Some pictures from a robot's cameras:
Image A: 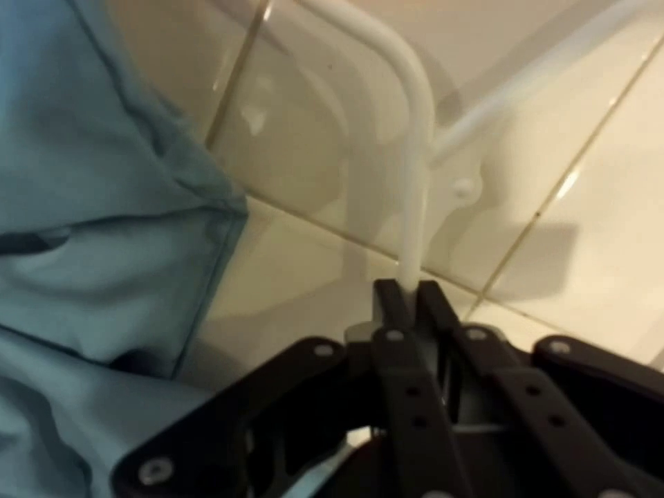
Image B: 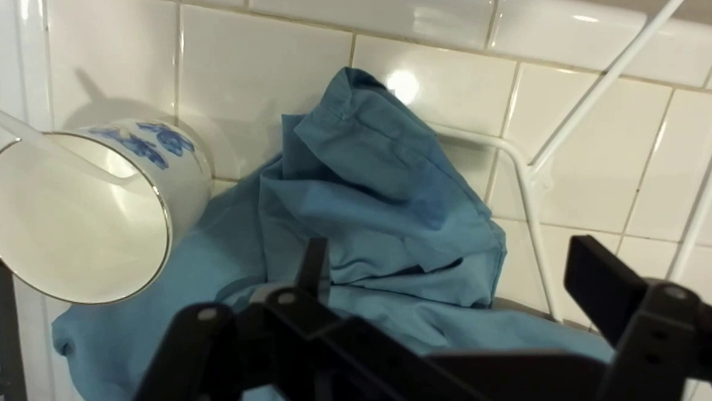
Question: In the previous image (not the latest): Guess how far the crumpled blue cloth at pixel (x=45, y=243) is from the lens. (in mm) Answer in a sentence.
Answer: The z-distance from the camera to the crumpled blue cloth at pixel (x=45, y=243) is 139 mm.

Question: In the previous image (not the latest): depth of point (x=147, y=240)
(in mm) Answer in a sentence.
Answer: Judging by eye, point (x=147, y=240) is 146 mm from the camera.

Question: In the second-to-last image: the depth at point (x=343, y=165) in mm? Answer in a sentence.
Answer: From where the picture was taken, point (x=343, y=165) is about 167 mm away.

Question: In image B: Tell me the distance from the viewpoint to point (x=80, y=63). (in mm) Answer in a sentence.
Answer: The depth of point (x=80, y=63) is 294 mm.

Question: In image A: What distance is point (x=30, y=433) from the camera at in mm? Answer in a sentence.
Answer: Along the camera's viewing axis, point (x=30, y=433) is 155 mm out.

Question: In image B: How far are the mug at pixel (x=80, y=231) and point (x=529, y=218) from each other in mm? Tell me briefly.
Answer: Straight-line distance, the mug at pixel (x=80, y=231) to point (x=529, y=218): 288 mm.

